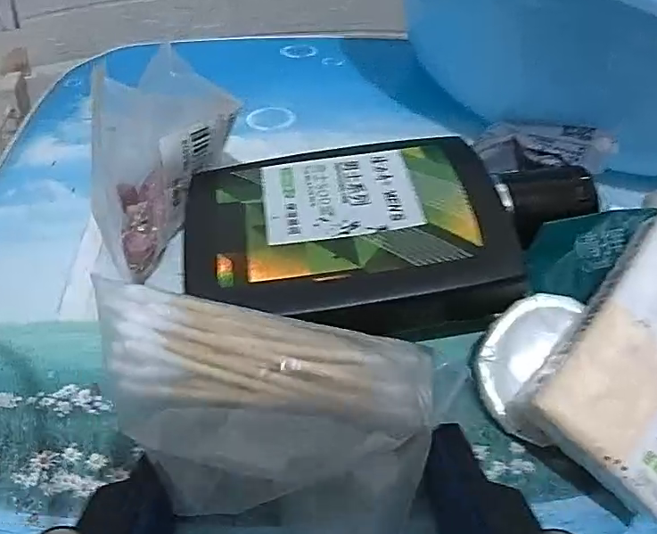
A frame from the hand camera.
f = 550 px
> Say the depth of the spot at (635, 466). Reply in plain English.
From where the picture was taken, the spot at (635, 466) is about 106 mm away.
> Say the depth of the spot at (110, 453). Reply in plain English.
From where the picture was taken, the spot at (110, 453) is about 129 mm away.
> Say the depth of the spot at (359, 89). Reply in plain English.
From where the picture was taken, the spot at (359, 89) is about 274 mm away.
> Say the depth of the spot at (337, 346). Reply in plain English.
From where the picture was taken, the spot at (337, 346) is about 104 mm away.
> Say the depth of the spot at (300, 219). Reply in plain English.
From where the picture was taken, the spot at (300, 219) is about 155 mm away.
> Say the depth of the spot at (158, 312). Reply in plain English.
From where the picture was taken, the spot at (158, 312) is about 102 mm away.
